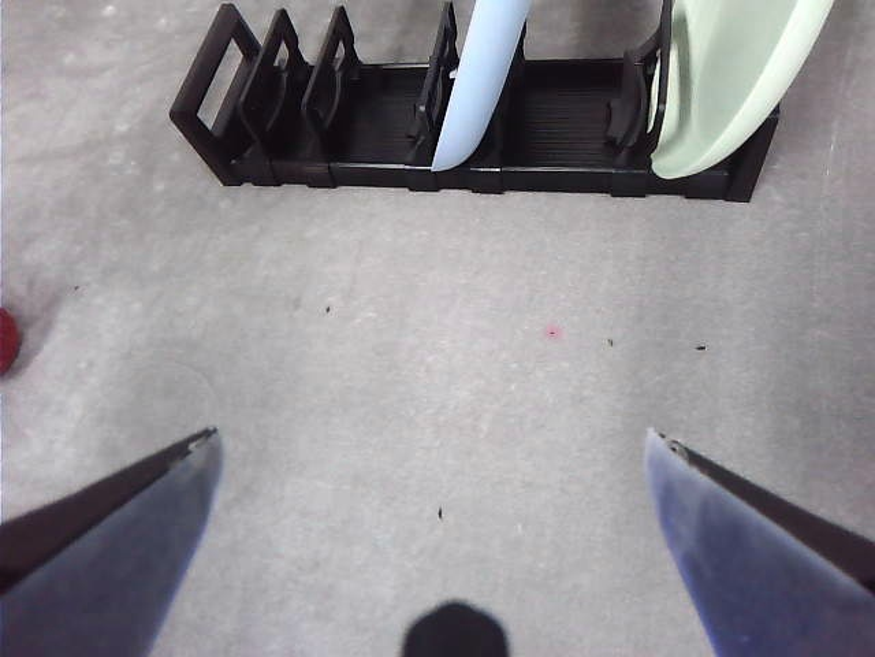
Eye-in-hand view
To reach the apple @ x=7, y=340, the hand has to go left.
The lateral shift required before the jaws line up with the rack @ x=428, y=177 is 1.4 cm to the left.
